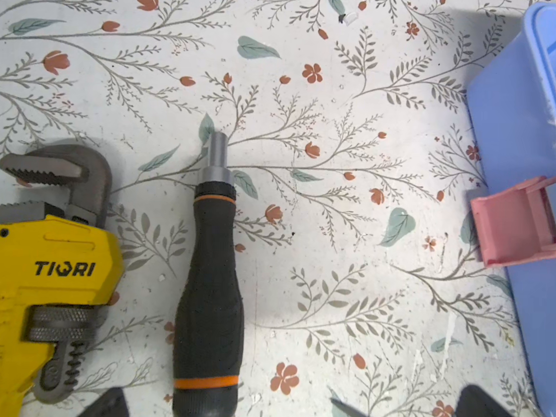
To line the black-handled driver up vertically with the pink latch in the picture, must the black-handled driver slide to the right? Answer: yes
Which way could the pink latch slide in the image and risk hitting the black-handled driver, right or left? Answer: left
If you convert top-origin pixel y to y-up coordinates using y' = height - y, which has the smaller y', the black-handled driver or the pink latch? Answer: the black-handled driver
